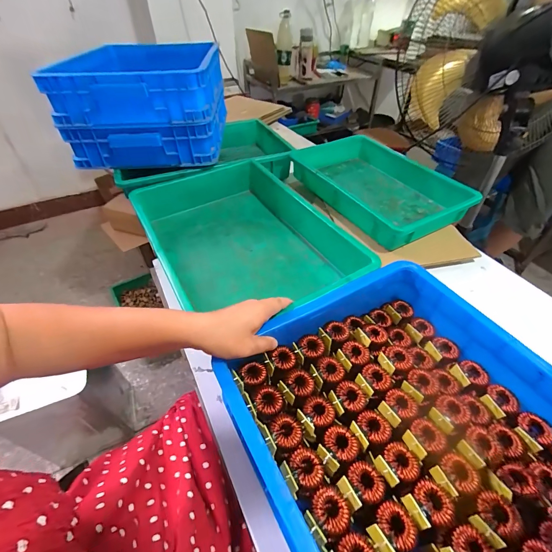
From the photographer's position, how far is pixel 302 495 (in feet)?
0.948

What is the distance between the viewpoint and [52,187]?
5.579 feet

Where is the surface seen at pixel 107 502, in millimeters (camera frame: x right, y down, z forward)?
(-189, 254, 334)

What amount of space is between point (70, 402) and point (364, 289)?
2.534ft

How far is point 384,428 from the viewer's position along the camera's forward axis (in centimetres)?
32.0

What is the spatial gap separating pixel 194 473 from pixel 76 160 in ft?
2.173

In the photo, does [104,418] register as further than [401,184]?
Yes

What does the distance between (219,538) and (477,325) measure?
1.412 ft

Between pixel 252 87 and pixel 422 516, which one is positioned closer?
pixel 422 516

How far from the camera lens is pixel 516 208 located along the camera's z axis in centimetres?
110.1

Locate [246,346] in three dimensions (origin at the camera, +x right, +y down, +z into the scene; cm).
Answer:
(-3.2, 7.6, 32.4)

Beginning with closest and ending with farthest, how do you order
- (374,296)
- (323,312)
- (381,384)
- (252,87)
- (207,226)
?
(381,384)
(323,312)
(374,296)
(207,226)
(252,87)

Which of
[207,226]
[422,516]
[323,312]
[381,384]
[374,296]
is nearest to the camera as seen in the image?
[422,516]

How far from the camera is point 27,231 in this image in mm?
1718

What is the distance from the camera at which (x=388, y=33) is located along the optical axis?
1.711 meters

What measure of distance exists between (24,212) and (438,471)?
7.305 feet

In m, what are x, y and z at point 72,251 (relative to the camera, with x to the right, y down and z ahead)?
(-1.108, -0.133, 1.626)

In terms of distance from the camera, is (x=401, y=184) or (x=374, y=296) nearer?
(x=374, y=296)

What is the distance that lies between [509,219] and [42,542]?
148.1 centimetres

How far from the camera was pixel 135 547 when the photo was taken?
1.049ft

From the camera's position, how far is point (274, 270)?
54.3 centimetres

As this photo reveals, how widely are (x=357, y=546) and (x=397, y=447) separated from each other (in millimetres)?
94

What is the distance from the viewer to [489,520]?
0.265 metres
